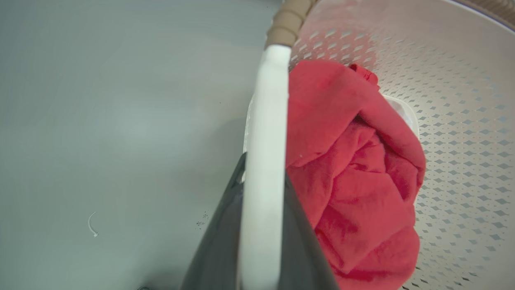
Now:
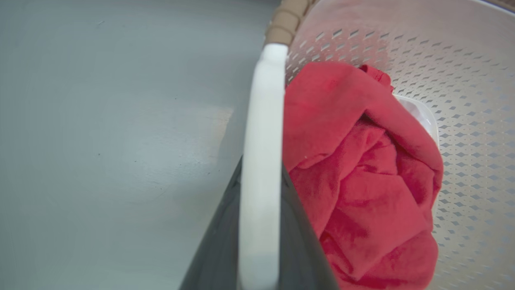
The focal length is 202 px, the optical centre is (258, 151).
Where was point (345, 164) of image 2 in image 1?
moved
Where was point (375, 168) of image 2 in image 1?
moved
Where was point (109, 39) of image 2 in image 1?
out of view
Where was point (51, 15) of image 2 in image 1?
out of view
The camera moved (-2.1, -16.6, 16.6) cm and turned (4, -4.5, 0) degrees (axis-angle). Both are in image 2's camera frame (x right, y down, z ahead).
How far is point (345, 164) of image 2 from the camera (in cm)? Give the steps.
Same point in image 1: it moved, so can't triangulate
Depth by eye ≈ 10.1 cm
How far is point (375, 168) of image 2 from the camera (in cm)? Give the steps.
Same point in image 1: it moved, so can't triangulate
Depth by eye ≈ 10.6 cm
